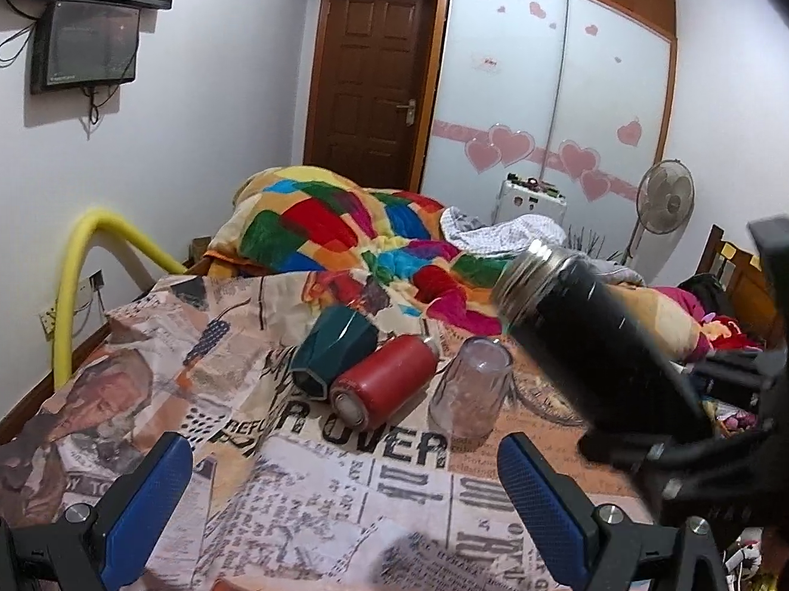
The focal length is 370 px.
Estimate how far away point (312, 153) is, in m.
2.706
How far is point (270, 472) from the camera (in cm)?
30.2
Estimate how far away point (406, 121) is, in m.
2.396
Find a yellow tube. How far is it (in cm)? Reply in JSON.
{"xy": [69, 282], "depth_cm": 90.9}
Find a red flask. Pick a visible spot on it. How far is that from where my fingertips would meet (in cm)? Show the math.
Where the fingertips would meet: pixel (344, 428), depth ≈ 13.1 cm
Red flask: pixel (383, 380), depth ≈ 33.4 cm
Forward = object depth - fingertip depth = 33.4 - 13.1 = 20.3 cm
Right of the fingertips ≈ 3.5 cm
Down from the fingertips ≈ 0.9 cm
Distance = sqrt(forward^2 + right^2 + down^2) = sqrt(20.3^2 + 3.5^2 + 0.9^2) = 20.6 cm
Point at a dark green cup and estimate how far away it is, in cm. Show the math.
Position in the image: (333, 345)
Opposite edges: (294, 385), (363, 315)
Size in the image = sqrt((363 - 294)^2 + (385 - 315)^2) = 98 px
Real size ≈ 10.1 cm
Depth = focal length * real size / size in the image = 370 * 10.1 / 98 = 38.1 cm
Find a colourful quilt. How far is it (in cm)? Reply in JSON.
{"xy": [356, 235], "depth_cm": 83.7}
